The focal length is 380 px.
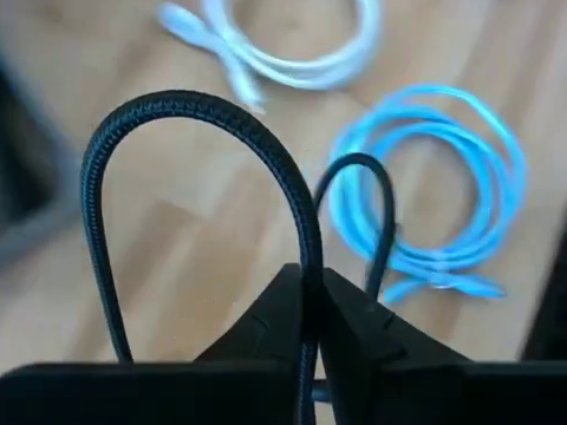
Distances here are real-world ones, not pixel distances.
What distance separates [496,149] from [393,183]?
101mm

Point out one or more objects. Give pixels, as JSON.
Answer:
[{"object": "black braided HDMI cable", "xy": [189, 112]}]

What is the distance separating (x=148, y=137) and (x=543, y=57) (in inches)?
13.83

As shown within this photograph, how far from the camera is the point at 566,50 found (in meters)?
0.35

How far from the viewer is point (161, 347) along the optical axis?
0.879ft

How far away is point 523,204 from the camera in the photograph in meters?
0.33

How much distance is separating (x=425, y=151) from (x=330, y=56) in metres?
0.11

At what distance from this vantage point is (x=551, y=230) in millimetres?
335

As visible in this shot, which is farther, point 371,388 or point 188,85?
point 188,85

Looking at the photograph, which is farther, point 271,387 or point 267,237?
point 267,237

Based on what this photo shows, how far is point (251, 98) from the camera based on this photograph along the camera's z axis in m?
0.28

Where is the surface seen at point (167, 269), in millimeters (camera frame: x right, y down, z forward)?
(-84, 41, 273)

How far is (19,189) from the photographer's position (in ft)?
0.84

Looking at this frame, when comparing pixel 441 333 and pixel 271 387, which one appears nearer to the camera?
pixel 271 387

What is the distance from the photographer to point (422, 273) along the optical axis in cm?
29.8

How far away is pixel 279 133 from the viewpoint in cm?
29.7

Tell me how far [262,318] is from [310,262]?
0.089ft

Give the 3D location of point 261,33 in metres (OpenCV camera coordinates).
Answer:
(-0.018, -0.141, 0.301)
